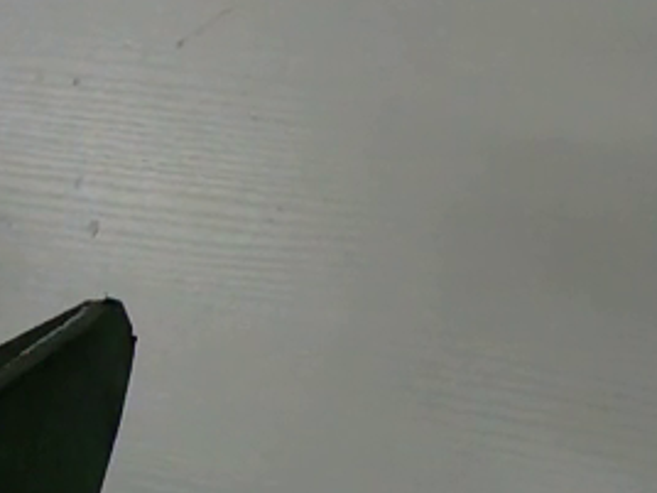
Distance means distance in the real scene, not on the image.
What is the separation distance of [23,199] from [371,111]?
113mm

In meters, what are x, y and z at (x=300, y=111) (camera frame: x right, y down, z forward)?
(-0.009, -0.044, 0.314)

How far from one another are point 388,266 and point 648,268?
0.267 feet

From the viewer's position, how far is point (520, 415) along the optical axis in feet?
0.94

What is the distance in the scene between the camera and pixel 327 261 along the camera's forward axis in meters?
0.30

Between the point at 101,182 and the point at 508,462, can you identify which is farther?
the point at 101,182

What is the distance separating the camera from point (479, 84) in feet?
1.03

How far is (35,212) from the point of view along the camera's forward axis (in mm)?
309

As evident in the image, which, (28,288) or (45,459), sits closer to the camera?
(45,459)

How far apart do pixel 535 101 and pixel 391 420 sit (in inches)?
4.43

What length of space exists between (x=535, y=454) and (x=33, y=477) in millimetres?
194

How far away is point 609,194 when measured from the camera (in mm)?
303

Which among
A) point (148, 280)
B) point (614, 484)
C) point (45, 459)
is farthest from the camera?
point (148, 280)

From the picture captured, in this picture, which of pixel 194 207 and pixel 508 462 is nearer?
pixel 508 462

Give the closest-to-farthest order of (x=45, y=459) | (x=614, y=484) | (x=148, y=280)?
(x=45, y=459), (x=614, y=484), (x=148, y=280)

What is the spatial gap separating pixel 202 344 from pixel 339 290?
44 mm

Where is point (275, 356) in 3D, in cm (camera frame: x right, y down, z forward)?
(-1.5, 3.3, 29.5)

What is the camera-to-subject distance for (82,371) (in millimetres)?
135

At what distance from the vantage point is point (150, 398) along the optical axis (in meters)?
0.29

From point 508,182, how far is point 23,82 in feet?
0.53

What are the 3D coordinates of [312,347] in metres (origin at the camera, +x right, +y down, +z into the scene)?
(-0.004, 0.030, 0.295)

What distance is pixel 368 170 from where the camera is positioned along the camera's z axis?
308mm

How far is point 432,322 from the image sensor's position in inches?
11.62
